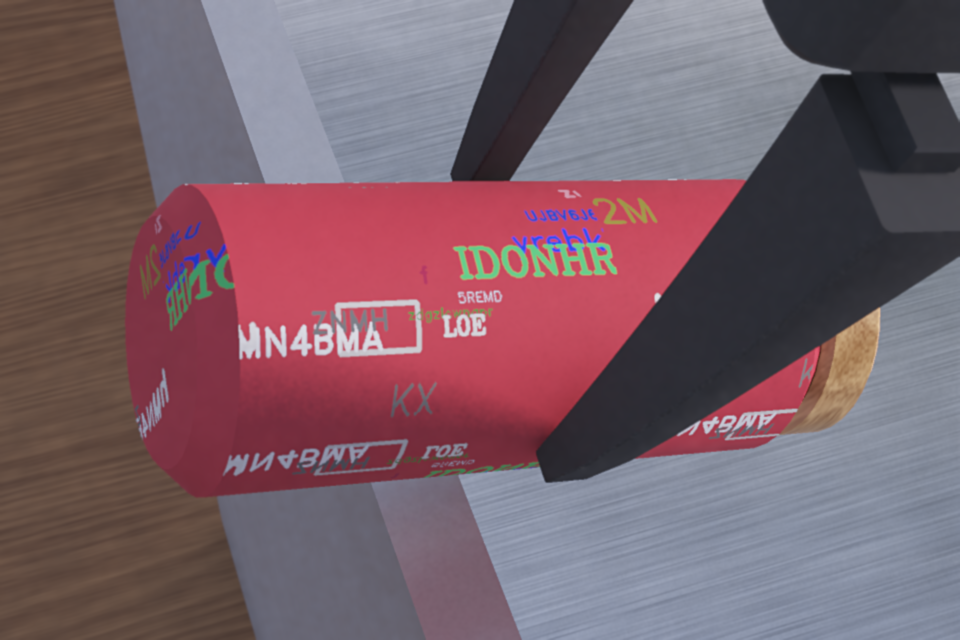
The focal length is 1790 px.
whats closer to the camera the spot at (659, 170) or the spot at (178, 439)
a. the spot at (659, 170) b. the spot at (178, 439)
b. the spot at (178, 439)
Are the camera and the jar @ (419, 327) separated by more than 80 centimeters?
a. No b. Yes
a. No
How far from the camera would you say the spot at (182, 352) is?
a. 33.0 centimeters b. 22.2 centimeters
a. 33.0 centimeters
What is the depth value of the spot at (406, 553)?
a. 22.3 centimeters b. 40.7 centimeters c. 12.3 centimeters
b. 40.7 centimeters
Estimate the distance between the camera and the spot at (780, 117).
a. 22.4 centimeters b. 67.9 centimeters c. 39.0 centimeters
b. 67.9 centimeters
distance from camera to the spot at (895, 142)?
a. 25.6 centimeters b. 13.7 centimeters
a. 25.6 centimeters
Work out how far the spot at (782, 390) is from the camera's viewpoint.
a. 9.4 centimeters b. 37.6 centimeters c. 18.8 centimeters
b. 37.6 centimeters
